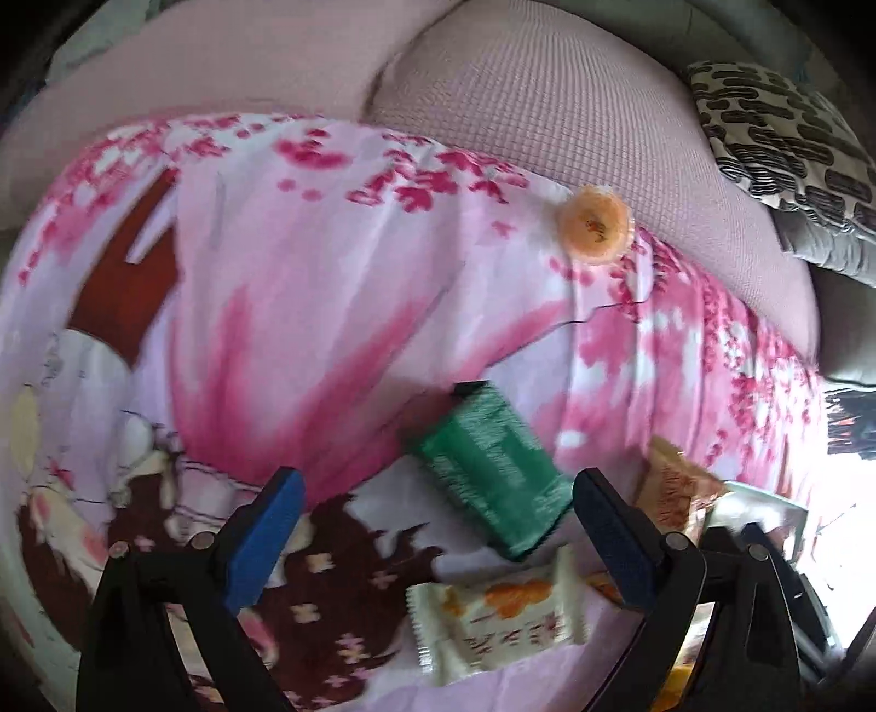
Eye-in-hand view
**Picture-wise, does getting the green packet at (493, 471) to the small orange jelly cup at (594, 225) require moving it down or up?
Options: down | up**
up

**Is the green packet at (493, 471) skinnier than 2.3 centimetres?
Options: No | Yes**
No

**Does the small orange jelly cup at (594, 225) have to move left or right to be centred horizontally in the picture?
Options: left | right**
left

